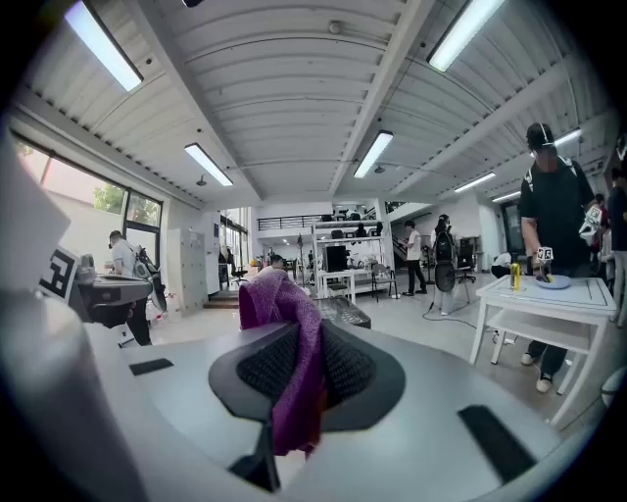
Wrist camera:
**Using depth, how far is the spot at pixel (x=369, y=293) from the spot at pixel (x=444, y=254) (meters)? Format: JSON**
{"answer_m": 2.26}

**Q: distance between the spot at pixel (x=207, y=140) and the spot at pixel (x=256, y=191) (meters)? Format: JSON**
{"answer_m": 1.71}

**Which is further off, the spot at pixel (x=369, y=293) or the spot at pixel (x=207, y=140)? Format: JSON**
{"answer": "spot at pixel (x=369, y=293)"}

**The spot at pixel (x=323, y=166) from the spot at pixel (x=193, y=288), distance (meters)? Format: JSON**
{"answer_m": 4.04}

